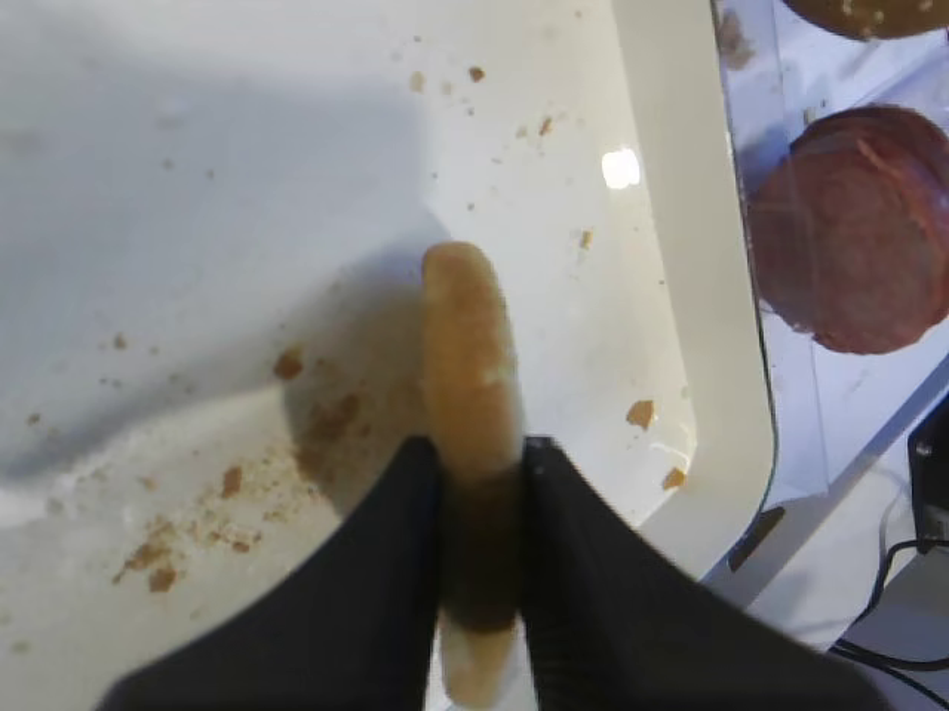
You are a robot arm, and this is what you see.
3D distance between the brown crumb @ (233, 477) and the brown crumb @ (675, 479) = 15.4 cm
